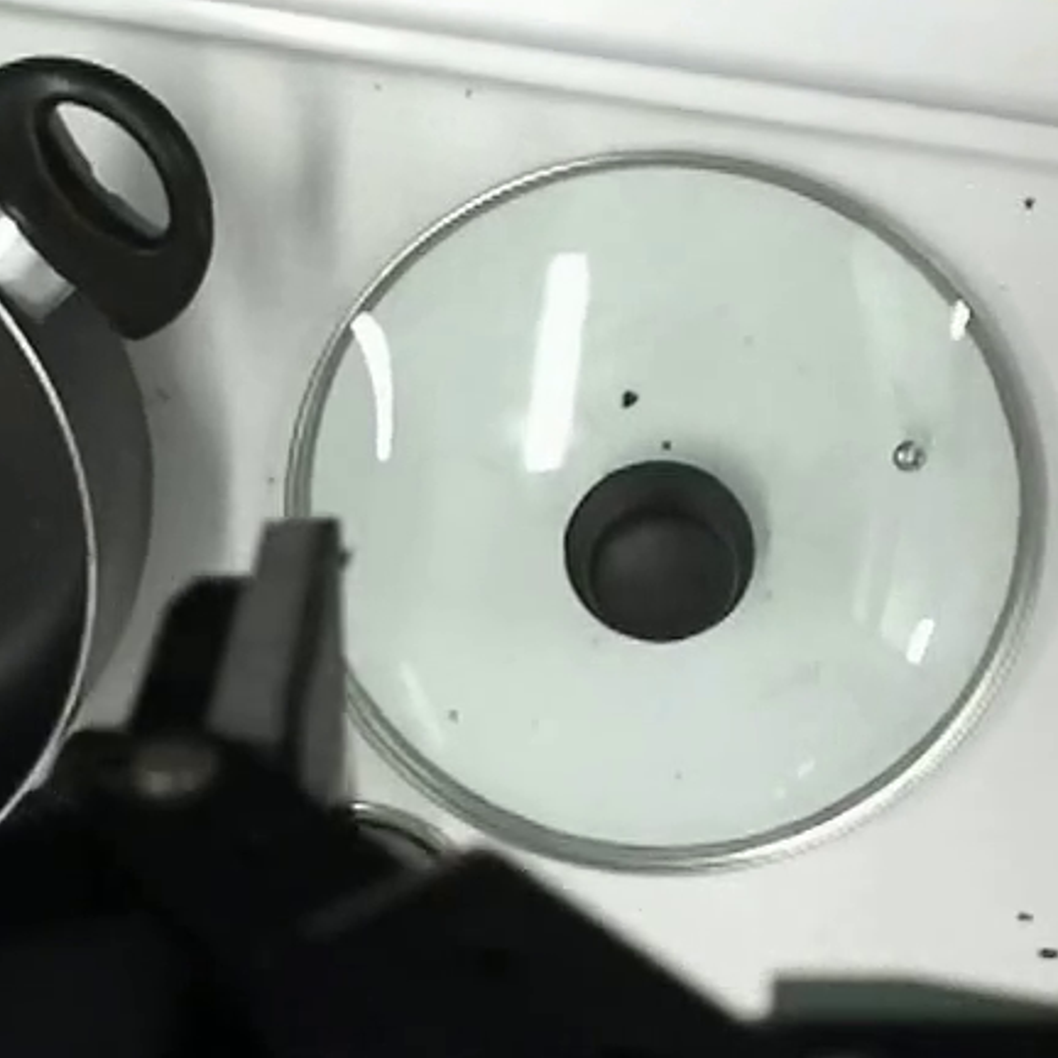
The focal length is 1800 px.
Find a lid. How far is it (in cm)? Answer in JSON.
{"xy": [664, 424], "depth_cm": 59.5}
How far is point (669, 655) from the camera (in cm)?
61.2
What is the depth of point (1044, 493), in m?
0.587
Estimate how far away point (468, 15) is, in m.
0.568
